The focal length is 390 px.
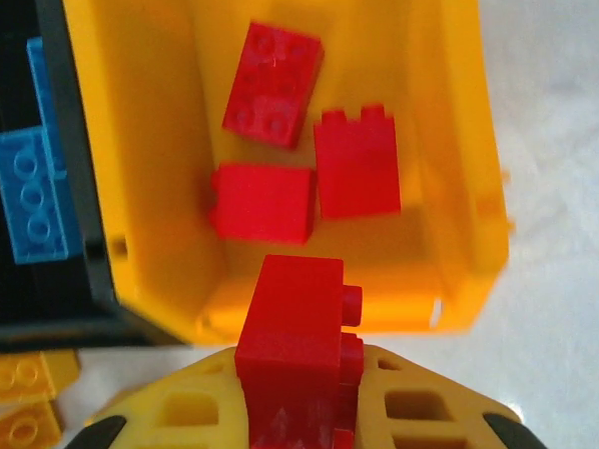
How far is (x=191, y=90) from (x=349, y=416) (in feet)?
0.530

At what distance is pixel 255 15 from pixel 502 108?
0.120 metres

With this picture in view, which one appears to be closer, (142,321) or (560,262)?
(142,321)

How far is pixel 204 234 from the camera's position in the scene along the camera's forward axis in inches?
7.13

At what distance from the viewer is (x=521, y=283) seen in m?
0.183

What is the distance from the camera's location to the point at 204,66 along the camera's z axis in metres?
0.191

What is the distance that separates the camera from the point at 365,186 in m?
0.158

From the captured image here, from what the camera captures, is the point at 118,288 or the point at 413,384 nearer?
the point at 413,384

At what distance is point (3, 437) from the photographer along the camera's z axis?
0.220m

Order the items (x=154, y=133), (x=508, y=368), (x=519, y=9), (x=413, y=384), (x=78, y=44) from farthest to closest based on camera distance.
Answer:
(x=508, y=368)
(x=519, y=9)
(x=154, y=133)
(x=78, y=44)
(x=413, y=384)

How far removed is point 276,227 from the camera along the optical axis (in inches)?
6.48

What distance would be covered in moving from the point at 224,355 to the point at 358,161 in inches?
3.88

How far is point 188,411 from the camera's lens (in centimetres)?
6.8

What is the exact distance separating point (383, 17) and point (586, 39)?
85 mm

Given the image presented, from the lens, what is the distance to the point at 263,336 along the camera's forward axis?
3.00 inches

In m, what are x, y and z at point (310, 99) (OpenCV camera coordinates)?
(0.005, -0.059, 0.184)

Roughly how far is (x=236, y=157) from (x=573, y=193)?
6.09 inches

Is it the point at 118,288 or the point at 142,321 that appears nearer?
the point at 118,288

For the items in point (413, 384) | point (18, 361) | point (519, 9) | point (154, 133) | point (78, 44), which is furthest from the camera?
point (18, 361)

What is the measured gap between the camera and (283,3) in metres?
0.181

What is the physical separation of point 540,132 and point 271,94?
0.390 feet

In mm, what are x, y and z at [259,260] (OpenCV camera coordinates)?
(-20, 18, 200)

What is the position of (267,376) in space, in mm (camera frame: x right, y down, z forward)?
(-6, 28, 72)
